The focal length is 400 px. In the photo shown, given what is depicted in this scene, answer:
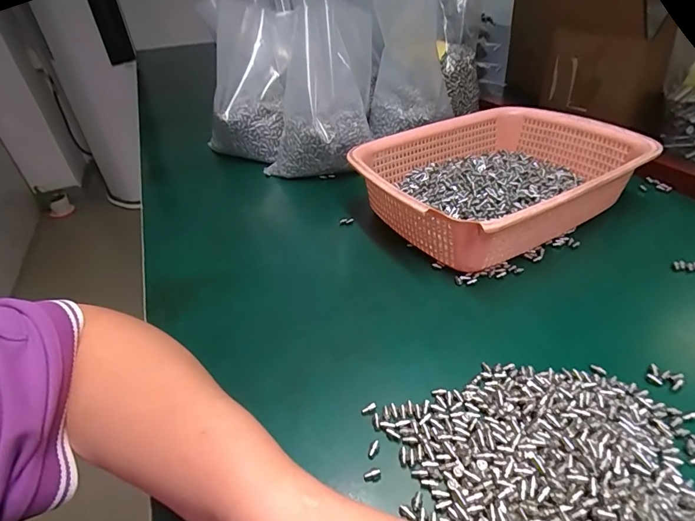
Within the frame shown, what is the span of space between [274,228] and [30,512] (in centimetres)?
44.2

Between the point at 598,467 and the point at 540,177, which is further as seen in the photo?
the point at 540,177

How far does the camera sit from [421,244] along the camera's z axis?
400 mm

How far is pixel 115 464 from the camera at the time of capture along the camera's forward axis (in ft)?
0.73

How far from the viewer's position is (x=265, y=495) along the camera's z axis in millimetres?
168

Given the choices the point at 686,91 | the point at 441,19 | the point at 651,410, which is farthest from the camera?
the point at 441,19

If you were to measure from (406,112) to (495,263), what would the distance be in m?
0.29

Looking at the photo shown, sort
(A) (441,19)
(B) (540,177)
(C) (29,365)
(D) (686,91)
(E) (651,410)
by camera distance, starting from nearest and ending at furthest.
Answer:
(C) (29,365) → (E) (651,410) → (B) (540,177) → (D) (686,91) → (A) (441,19)

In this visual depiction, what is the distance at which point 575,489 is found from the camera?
0.702ft

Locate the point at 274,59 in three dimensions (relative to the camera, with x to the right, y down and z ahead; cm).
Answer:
(-10.2, -28.3, 56.4)

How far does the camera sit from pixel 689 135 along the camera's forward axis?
0.52 m

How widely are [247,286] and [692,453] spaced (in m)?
0.59

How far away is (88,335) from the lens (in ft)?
0.83

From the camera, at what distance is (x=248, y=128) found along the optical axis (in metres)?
0.58

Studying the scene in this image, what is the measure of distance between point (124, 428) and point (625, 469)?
0.27 metres

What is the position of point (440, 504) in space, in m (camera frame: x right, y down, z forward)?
(0.052, 0.136, 0.224)

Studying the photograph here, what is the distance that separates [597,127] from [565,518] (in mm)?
434

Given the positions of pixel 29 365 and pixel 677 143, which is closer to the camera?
pixel 29 365

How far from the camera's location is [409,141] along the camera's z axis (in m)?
0.49

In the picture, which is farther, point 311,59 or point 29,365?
point 311,59

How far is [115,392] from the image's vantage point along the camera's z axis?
0.23 meters

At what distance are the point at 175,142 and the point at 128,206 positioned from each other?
5.063 ft

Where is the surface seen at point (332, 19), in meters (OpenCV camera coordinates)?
(-0.017, -0.277, 0.461)
